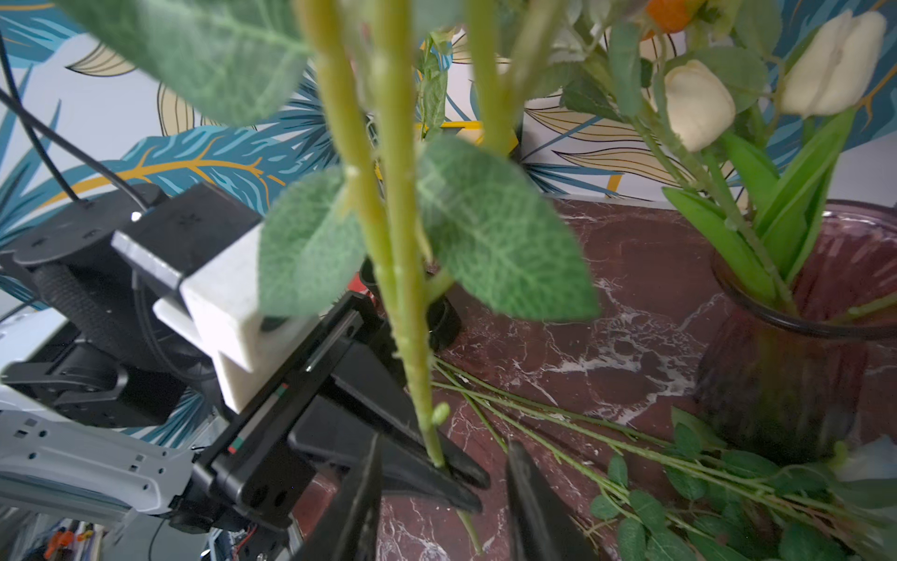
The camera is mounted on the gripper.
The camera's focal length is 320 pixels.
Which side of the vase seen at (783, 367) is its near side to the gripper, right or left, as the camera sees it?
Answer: left
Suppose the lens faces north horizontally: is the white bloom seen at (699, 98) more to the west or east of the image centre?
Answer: east
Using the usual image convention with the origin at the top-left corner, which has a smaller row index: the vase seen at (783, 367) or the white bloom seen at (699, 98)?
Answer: the white bloom
